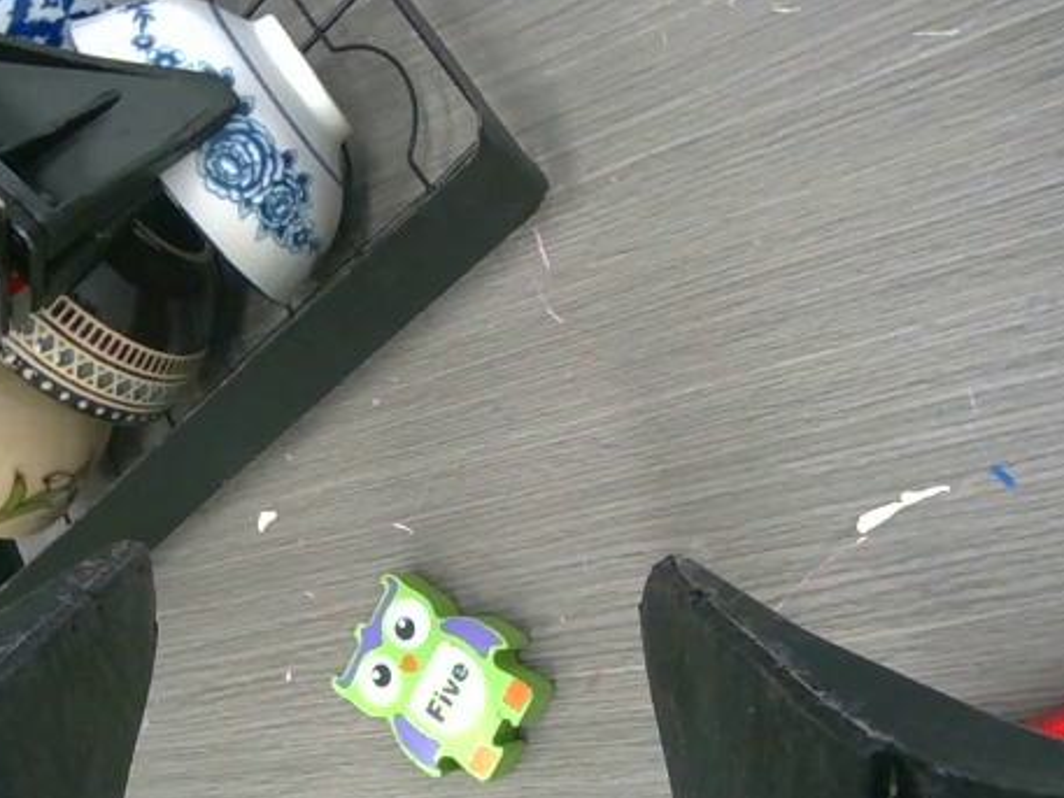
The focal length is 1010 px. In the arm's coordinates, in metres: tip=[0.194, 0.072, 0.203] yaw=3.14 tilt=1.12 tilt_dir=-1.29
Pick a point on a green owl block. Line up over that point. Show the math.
Green owl block: at (438, 680)
Where the gripper would land: (719, 602)
Error right in the image ≈ -0.090 m
Error up in the image ≈ -0.025 m
Image right, in the arm's axes = (cos(yaw), sin(yaw)) = (cos(3.14), sin(3.14)) = (-1.000, 0.002)
Image up, in the arm's axes = (-sin(yaw), cos(yaw)) = (-0.002, -1.000)
Move = error right · image right + error up · image up = -0.090 · (-1.000, 0.002) + (-0.025) · (-0.002, -1.000) = (0.090, 0.025) m
New position = tip + move = (0.194, 0.072) + (0.090, 0.025) = (0.284, 0.097) m
Distance to move = √(0.090² + 0.025²) = 0.093 m
Lined up before the move (within 0.02 m)? 0.093 ≥ 0.02, so no
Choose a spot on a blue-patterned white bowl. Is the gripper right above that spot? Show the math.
Blue-patterned white bowl: at (259, 184)
Where the gripper would land: (719, 602)
Error right in the image ≈ -0.113 m
Error up in the image ≈ 0.130 m
Image right, in the arm's axes = (cos(yaw), sin(yaw)) = (cos(3.14), sin(3.14)) = (-1.000, 0.002)
Image up, in the arm's axes = (-sin(yaw), cos(yaw)) = (-0.002, -1.000)
Move = error right · image right + error up · image up = -0.113 · (-1.000, 0.002) + 0.130 · (-0.002, -1.000) = (0.113, -0.130) m
New position = tip + move = (0.194, 0.072) + (0.113, -0.130) = (0.307, -0.058) m
Distance to move = √(0.113² + (-0.130)²) = 0.172 m
Lined up (within 0.02 m)? 0.172 ≥ 0.02, so no
